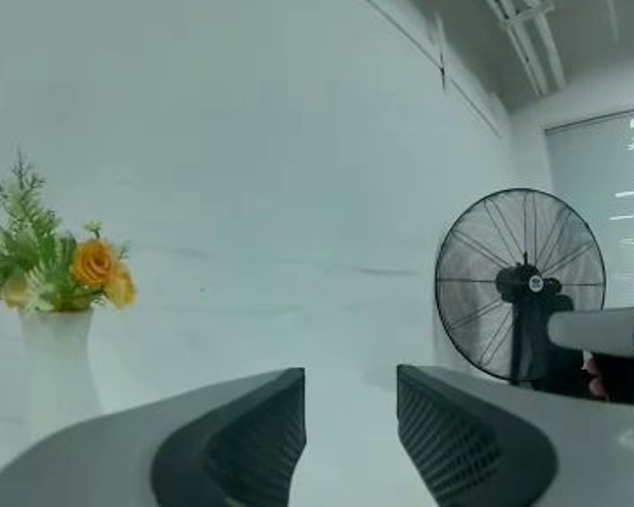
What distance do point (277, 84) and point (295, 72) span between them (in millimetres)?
76

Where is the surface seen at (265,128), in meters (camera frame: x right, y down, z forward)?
(-0.119, -0.281, 0.555)

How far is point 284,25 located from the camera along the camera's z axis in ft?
1.91

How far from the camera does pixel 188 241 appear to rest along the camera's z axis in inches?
18.24

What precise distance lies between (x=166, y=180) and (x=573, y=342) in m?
0.58

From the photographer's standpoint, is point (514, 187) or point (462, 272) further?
point (514, 187)

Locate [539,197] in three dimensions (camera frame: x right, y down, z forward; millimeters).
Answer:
(879, -220, 823)

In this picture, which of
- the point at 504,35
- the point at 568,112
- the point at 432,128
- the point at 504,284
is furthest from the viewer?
the point at 568,112

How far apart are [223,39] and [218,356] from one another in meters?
0.69

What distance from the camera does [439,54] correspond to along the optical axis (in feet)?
3.60

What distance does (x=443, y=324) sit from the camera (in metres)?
0.89

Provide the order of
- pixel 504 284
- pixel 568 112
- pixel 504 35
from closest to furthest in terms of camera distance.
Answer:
pixel 504 284 → pixel 504 35 → pixel 568 112

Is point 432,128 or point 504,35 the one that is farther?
point 504,35

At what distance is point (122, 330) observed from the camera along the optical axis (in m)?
0.39

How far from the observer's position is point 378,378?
722 mm

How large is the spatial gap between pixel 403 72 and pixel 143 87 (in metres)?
0.92

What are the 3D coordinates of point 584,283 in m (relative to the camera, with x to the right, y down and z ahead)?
(1.055, 0.129, 0.742)

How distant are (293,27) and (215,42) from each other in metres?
0.26

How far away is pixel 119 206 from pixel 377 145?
691 mm

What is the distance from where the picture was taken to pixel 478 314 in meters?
0.90

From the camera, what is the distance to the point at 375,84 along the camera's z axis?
2.568 feet

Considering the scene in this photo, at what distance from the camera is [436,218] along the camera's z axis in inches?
37.21

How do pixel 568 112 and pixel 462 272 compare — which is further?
pixel 568 112
